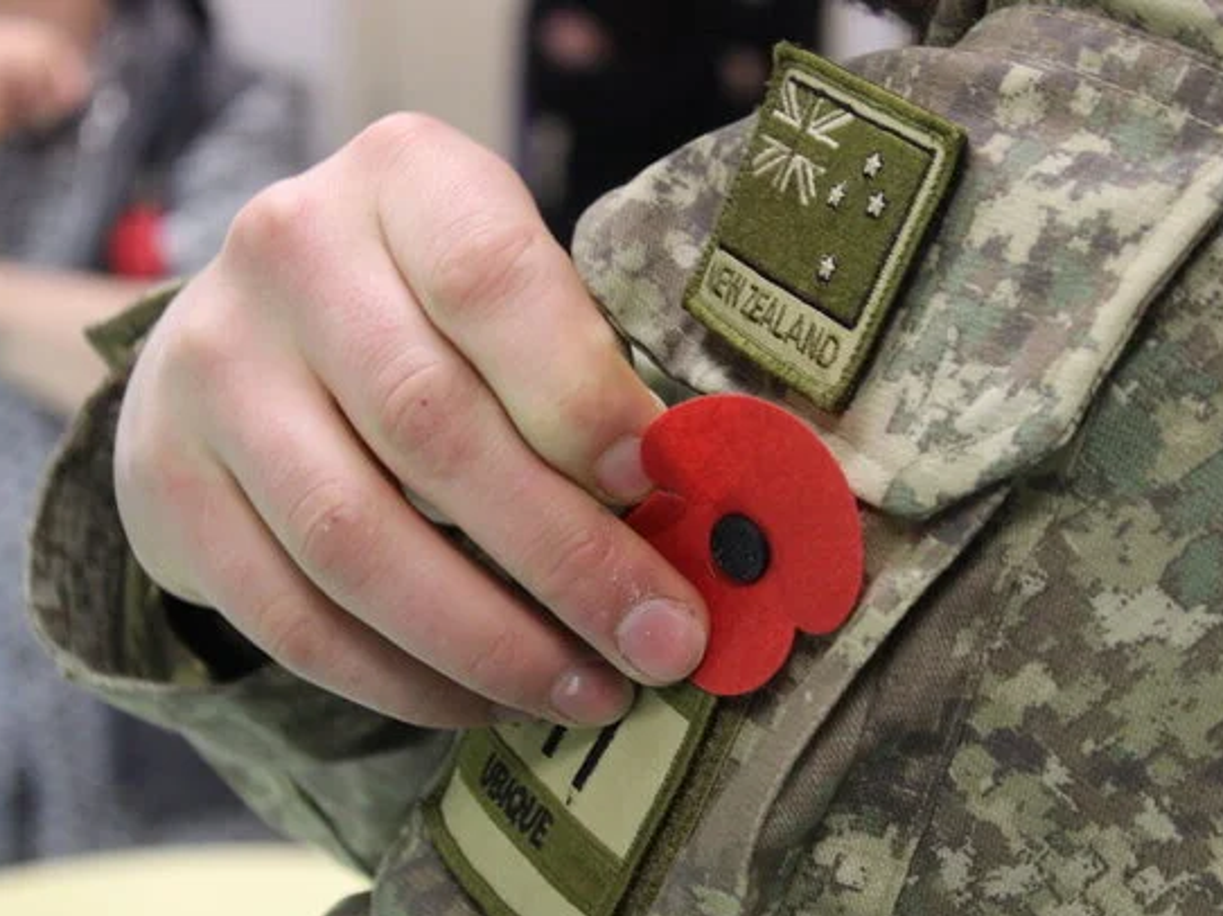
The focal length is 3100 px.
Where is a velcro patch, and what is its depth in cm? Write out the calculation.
Position in the image: (824, 222)
Edge pixels: (775, 371), (865, 82)
Span in the image = √((865 - 775)² + (371 - 82)²) = 303 px
Real span ≈ 7.3 cm
Distance = focal length × real span / span in the image = 3100 × 7.3 / 303 = 74.7 cm
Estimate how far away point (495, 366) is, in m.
0.781
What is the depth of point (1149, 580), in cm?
71.4
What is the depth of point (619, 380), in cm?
77.5
